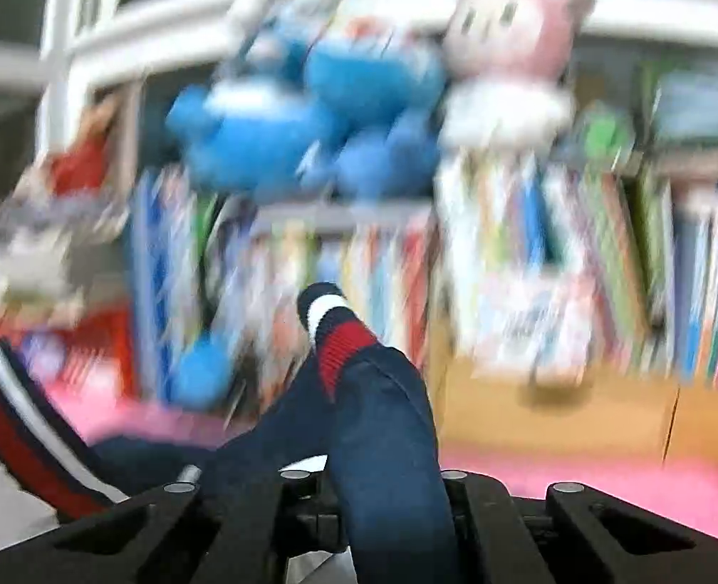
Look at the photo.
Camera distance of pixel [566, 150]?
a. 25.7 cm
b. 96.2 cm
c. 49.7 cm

c

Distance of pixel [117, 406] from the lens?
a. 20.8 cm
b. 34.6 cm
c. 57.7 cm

c

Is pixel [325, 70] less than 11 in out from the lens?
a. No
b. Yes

a

